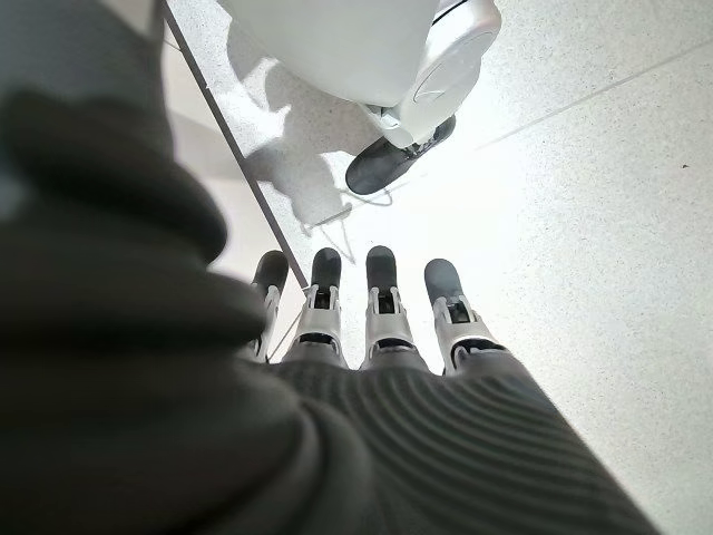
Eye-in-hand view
Depth estimate for the surface at <617, 184>, please.
(A) 21.0 centimetres
(B) 31.0 centimetres
(C) 67.8 centimetres
(D) 45.8 centimetres
D
Camera distance of the surface at <622, 294>?
(A) 227.0 centimetres
(B) 48.5 centimetres
(C) 104.9 centimetres
B
Say the depth of the surface at <404, 247>.
(A) 98.7 centimetres
(B) 355.0 centimetres
(C) 187.2 centimetres
(D) 52.0 centimetres
D
How far does the surface at <565, 85> lie from the point of view of this shot?
(A) 22.5 centimetres
(B) 44.5 centimetres
(C) 11.4 centimetres
B
How far do you reckon the surface at <216, 31> is from the surface at <650, 198>?
(A) 66.9 centimetres
(B) 30.6 centimetres
A
Work out how far the surface at <255, 184> is from the camera's viewpoint.
(A) 26.8 centimetres
(B) 51.7 centimetres
B
